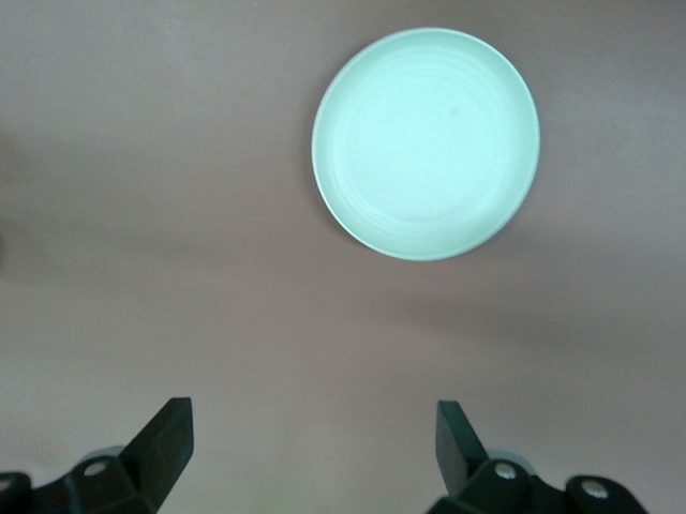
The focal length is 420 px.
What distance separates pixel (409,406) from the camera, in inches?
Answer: Estimated at 20.8 inches.
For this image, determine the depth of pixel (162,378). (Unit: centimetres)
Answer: Roughly 54.0 centimetres.
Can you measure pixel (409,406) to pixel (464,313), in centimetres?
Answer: Somewhere around 14.4 centimetres.
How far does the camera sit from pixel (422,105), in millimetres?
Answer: The camera is 422 millimetres from pixel (422,105).
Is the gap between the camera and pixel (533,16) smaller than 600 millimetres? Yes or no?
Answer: yes
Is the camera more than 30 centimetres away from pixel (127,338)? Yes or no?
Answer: yes
